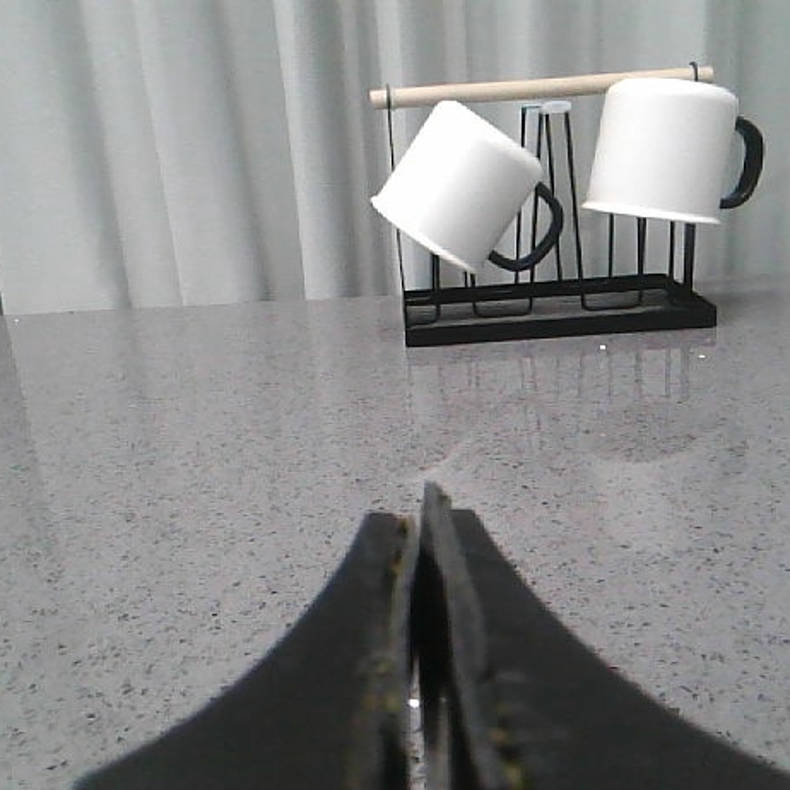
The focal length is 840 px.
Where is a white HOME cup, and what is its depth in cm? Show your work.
Location: (664, 132)
Endpoints: (667, 220), (685, 81)
Span in the image = sqrt((685 - 667)^2 + (220 - 81)^2) = 140 px
Actual span ≈ 8.4 cm
Depth = focal length * actual span / span in the image = 840 * 8.4 / 140 = 50.4 cm
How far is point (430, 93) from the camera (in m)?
0.591
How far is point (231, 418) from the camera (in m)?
0.489
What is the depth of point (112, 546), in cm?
35.3
